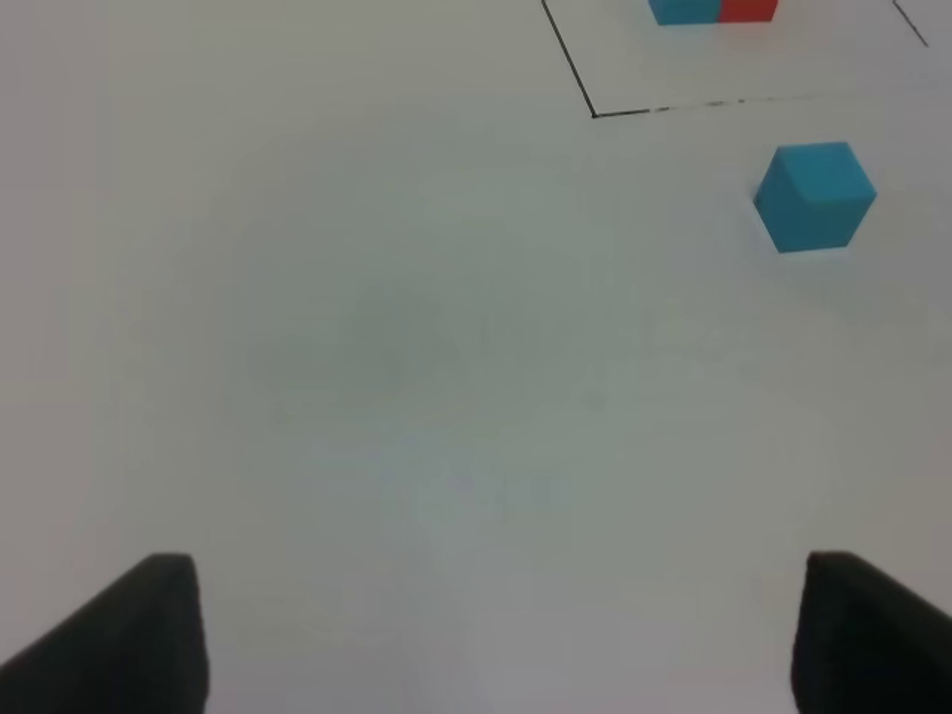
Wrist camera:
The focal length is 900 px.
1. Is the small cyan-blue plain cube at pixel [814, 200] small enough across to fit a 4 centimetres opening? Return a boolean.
False
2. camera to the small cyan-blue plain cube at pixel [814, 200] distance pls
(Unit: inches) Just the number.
17.4
